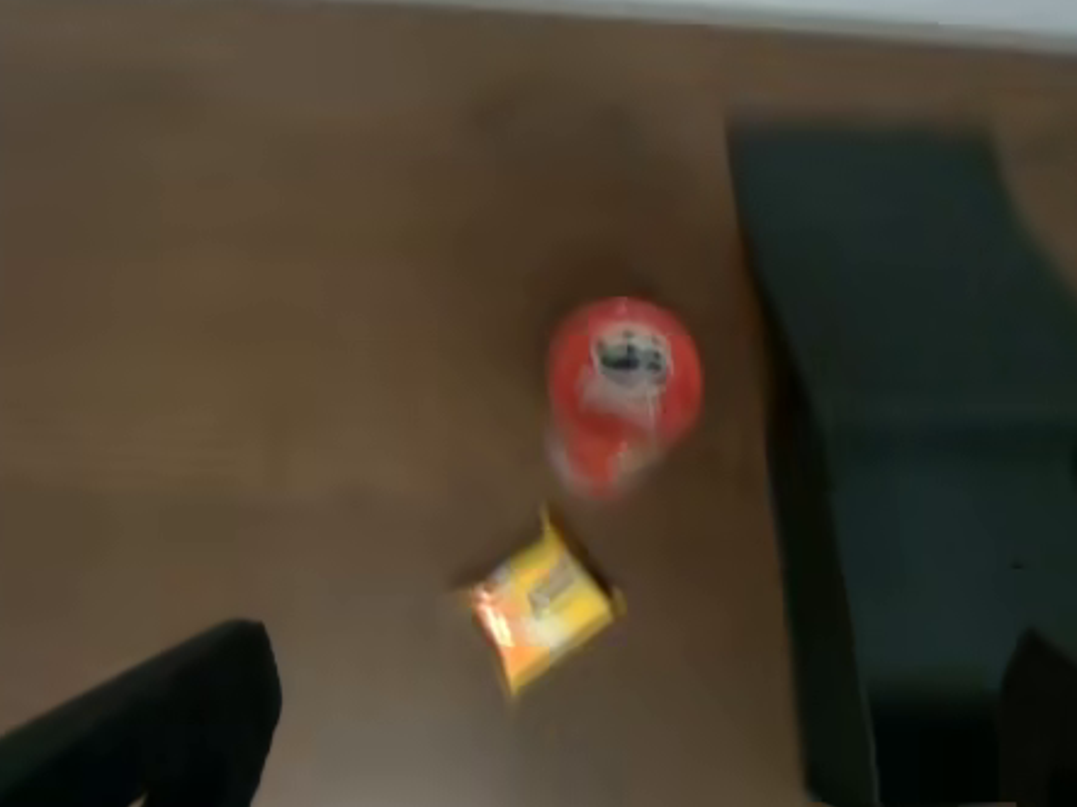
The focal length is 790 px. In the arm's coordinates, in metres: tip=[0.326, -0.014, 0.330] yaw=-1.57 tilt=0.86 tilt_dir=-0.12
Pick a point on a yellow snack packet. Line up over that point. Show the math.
Yellow snack packet: at (543, 606)
Spot straight below the gripper: (537, 698)
Error right in the picture ≈ 0.000 m
Error up in the picture ≈ 0.043 m
Picture right, in the arm's axes = (cos(yaw), sin(yaw)) = (cos(-1.57), sin(-1.57)) = (0.001, -1.000)
Picture up, in the arm's axes = (-sin(yaw), cos(yaw)) = (1.000, 0.001)
Move = error right × picture right + error up × picture up = 0.000 × (0.001, -1.000) + 0.043 × (1.000, 0.001) = (0.043, 0.000) m
New position = tip + move = (0.326, -0.014) + (0.043, 0.000) = (0.369, -0.014) m
Distance to move = √(0.043² + 0.000²) = 0.043 m
Lined up before moving (within 0.02 m)? 0.043 ≥ 0.02, so no
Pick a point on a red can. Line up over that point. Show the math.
Red can: at (623, 370)
Spot straight below the gripper: (537, 698)
Error right in the picture ≈ 0.029 m
Error up in the picture ≈ 0.142 m
Picture right, in the arm's axes = (cos(yaw), sin(yaw)) = (cos(-1.57), sin(-1.57)) = (0.001, -1.000)
Picture up, in the arm's axes = (-sin(yaw), cos(yaw)) = (1.000, 0.001)
Move = error right × picture right + error up × picture up = 0.029 × (0.001, -1.000) + 0.142 × (1.000, 0.001) = (0.142, -0.029) m
New position = tip + move = (0.326, -0.014) + (0.142, -0.029) = (0.468, -0.043) m
Distance to move = √(0.142² + (-0.029)²) = 0.145 m
Lined up before moving (within 0.02 m)? 0.145 ≥ 0.02, so no
